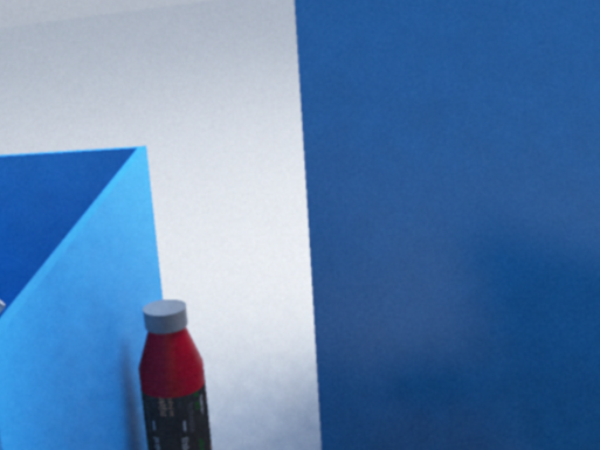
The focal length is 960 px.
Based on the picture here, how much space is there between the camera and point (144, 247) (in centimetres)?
73.8

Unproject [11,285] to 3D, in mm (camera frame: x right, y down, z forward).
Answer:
(-246, 52, 801)

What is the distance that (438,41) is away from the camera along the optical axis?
1.337 feet

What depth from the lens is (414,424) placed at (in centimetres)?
46.8

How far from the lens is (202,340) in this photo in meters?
0.935

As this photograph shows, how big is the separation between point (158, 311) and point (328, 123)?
247 mm

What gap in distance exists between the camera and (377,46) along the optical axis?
420 millimetres

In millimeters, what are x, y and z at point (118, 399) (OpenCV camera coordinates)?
(-119, 115, 622)

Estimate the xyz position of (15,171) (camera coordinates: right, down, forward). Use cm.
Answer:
(-23.3, -4.4, 77.1)

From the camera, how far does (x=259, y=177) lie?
5.111 feet

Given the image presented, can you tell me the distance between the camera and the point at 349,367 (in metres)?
0.474

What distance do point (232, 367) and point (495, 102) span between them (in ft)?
1.713

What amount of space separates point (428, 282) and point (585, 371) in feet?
0.253

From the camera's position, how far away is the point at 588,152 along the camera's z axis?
394 millimetres

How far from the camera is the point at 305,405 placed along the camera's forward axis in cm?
79.6

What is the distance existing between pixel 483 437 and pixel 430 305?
0.223 feet

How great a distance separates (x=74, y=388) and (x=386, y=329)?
179 millimetres
